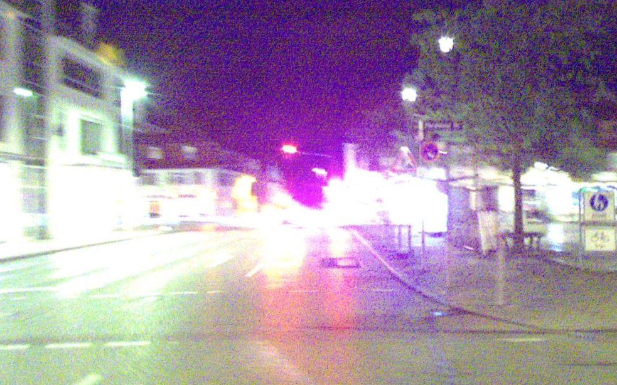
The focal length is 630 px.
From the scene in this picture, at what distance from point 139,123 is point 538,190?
108 ft

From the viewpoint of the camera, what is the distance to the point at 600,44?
15486 mm

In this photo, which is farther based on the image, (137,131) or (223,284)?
(137,131)

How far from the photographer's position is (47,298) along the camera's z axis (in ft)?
36.4

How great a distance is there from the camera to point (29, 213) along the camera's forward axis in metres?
30.5

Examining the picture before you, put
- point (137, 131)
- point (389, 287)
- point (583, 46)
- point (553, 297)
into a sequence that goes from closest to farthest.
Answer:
1. point (553, 297)
2. point (389, 287)
3. point (583, 46)
4. point (137, 131)

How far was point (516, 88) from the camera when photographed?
14.3 meters

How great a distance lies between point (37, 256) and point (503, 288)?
17786 mm

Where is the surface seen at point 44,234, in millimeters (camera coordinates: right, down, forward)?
(-13246, 2051, 31974)

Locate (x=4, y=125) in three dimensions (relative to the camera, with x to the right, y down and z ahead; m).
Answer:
(-13.47, -2.92, 28.32)

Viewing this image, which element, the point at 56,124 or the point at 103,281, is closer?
the point at 103,281

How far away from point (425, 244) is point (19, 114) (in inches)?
795

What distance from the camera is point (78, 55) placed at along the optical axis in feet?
118

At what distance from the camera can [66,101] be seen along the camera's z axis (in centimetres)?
3431

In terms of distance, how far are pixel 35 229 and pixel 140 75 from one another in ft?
52.7

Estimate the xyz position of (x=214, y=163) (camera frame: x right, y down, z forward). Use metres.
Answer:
(-10.53, -3.20, 70.81)

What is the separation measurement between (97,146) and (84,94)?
11.5 feet

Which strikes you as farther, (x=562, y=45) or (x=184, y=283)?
(x=562, y=45)

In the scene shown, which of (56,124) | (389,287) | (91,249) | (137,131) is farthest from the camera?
(137,131)

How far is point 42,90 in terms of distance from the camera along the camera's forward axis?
1266 inches

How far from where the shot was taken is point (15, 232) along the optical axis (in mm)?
28994

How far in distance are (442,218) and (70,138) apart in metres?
20.8

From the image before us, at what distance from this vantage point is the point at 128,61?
4444 centimetres
